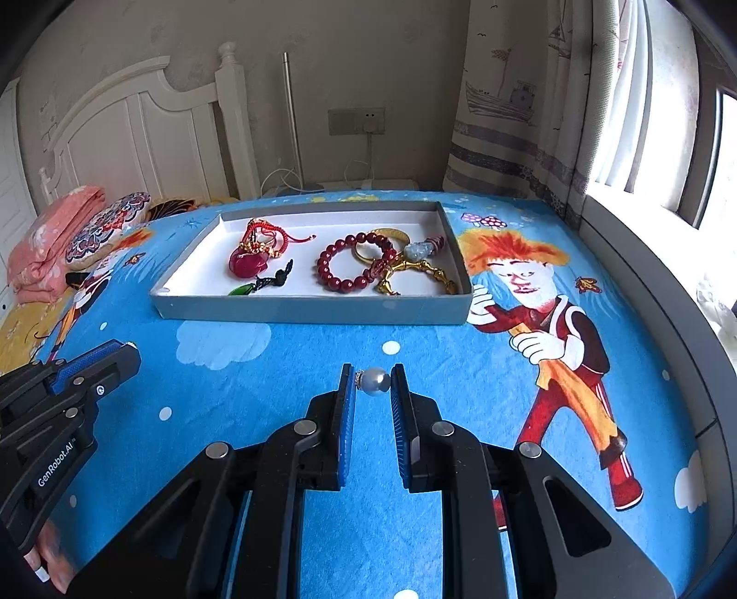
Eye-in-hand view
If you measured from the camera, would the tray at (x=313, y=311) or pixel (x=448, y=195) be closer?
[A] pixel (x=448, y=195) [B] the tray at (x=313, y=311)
B
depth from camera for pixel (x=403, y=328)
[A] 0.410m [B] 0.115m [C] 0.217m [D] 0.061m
C
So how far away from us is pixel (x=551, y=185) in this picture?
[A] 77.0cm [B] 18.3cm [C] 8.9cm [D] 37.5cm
D
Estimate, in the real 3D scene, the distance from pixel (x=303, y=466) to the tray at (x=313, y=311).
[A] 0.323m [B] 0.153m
B
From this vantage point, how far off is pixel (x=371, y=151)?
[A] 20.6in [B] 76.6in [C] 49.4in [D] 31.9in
D
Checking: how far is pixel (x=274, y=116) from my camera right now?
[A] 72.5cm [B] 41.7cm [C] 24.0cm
A
